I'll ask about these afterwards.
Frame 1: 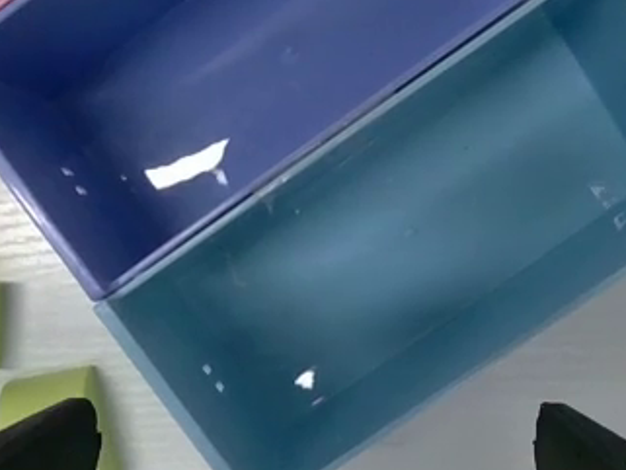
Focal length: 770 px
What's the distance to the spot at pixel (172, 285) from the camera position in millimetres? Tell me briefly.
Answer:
About 271 mm from the camera.
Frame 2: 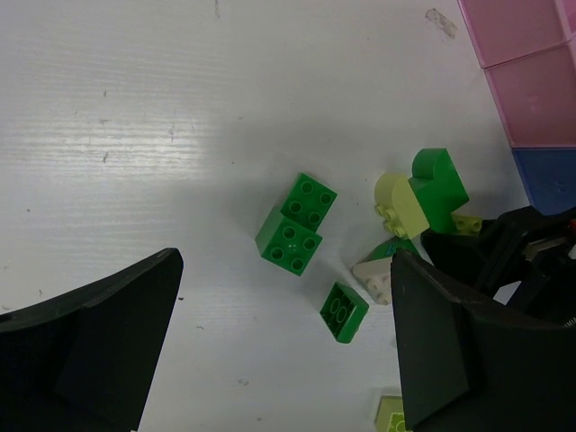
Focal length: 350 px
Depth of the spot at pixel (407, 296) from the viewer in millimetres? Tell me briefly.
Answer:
About 119 mm from the camera.
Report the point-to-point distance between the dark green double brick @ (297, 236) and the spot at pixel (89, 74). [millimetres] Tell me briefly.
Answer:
Straight line: 179 mm.
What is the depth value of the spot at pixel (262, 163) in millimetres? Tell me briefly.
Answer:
Roughly 271 mm.
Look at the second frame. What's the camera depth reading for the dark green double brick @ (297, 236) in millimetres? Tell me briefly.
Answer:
Depth: 237 mm.
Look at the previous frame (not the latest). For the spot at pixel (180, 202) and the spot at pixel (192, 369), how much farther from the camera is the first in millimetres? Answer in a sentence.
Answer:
It's 47 mm deeper.
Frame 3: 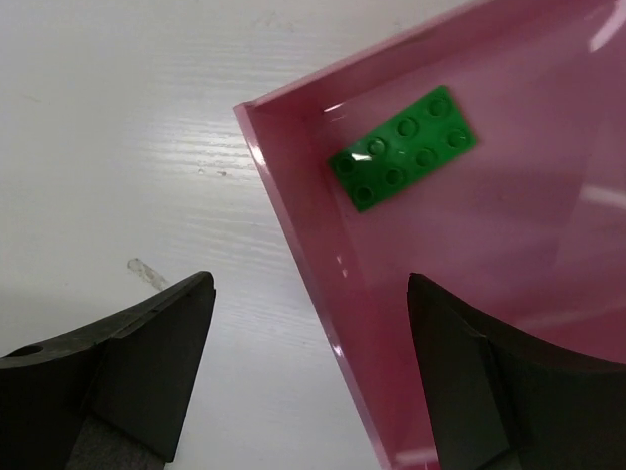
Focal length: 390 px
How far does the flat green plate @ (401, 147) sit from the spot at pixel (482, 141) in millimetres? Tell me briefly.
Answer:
About 38 mm, straight-line.
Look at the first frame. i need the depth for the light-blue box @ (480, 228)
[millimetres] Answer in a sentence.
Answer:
I'd say 269 mm.
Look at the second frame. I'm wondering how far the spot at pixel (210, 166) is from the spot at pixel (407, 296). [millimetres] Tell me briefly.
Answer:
~188 mm
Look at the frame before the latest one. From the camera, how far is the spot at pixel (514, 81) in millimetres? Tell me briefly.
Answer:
About 270 mm.
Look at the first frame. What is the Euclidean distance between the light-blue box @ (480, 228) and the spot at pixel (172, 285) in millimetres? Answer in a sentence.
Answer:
I get 110 mm.
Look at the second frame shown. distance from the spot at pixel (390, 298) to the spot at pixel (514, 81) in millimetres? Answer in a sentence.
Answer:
My estimate is 193 mm.
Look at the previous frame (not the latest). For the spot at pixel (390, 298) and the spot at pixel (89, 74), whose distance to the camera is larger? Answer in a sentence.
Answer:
My answer is the spot at pixel (390, 298).
